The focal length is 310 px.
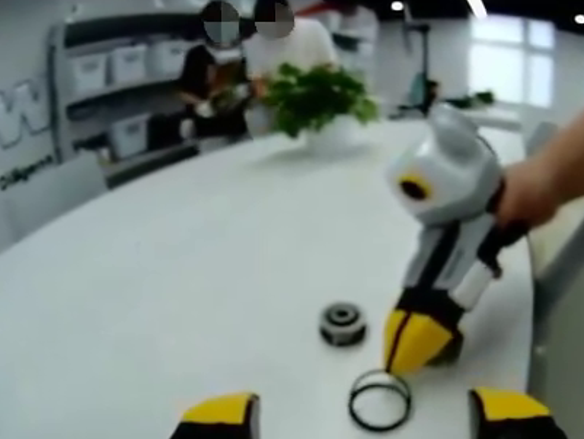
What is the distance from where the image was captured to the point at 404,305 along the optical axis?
22.2cm

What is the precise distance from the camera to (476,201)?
0.191m

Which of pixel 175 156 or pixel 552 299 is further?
pixel 175 156

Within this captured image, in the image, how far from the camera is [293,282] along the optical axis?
354mm

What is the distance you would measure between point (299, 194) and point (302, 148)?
51.8 cm

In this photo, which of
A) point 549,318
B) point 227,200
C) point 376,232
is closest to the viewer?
point 549,318

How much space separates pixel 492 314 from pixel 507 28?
530.0 cm

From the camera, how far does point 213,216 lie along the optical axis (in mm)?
583

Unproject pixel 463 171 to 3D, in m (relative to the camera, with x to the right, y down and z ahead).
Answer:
(0.117, -0.036, 0.190)

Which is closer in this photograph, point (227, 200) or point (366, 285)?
point (366, 285)

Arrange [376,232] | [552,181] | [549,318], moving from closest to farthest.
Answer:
[552,181] < [549,318] < [376,232]

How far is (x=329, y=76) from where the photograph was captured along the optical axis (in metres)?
0.834

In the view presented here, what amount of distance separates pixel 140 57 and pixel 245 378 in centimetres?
221.8

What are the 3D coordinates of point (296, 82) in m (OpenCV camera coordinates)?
(-0.003, -0.415, 0.880)

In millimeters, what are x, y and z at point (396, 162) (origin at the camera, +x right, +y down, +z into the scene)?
(78, -45, 225)

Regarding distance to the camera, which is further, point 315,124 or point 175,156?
point 175,156

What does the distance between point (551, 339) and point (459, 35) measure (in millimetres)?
5304

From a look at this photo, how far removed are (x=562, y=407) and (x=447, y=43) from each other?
17.677ft

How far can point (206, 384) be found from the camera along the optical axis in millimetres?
232

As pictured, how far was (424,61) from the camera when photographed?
1.848 m

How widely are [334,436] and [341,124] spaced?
0.859 meters

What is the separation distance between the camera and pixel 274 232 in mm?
482

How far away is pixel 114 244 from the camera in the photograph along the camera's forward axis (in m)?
0.541
